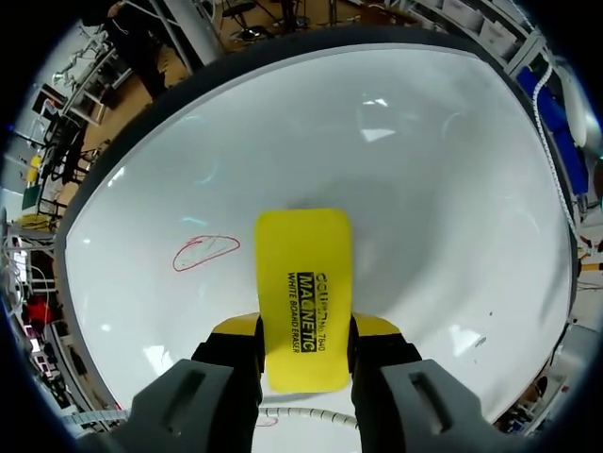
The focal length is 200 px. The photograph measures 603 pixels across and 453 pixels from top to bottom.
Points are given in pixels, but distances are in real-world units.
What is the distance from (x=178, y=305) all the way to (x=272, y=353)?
0.310 feet

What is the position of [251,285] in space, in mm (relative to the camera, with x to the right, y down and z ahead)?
(-37, 37, 127)

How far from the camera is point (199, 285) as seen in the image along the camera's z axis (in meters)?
0.130

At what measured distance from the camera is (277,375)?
9.1cm

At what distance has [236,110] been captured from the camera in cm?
14.2

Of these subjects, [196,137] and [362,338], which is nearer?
[362,338]

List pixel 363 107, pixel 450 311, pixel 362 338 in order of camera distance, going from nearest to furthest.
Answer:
pixel 362 338
pixel 450 311
pixel 363 107

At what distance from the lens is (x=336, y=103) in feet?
0.444

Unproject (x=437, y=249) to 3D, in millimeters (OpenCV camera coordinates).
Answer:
(93, 13, 119)

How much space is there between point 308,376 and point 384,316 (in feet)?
0.207

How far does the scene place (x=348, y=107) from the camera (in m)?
0.134

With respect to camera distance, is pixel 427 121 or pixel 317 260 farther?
pixel 427 121

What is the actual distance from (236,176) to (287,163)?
0.039 meters

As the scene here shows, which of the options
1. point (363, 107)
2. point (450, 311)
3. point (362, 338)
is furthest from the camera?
point (363, 107)

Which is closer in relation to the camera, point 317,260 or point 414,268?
point 317,260

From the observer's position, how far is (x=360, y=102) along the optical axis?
0.440 ft

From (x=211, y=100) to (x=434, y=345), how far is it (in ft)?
0.957

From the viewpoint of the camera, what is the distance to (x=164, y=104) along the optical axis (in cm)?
15.7

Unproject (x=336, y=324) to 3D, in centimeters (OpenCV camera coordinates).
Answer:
(1.5, 4.7, 9.3)

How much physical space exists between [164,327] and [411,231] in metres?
0.216

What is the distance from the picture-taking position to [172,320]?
129mm

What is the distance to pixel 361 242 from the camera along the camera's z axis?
124mm

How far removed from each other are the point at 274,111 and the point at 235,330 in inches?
6.11
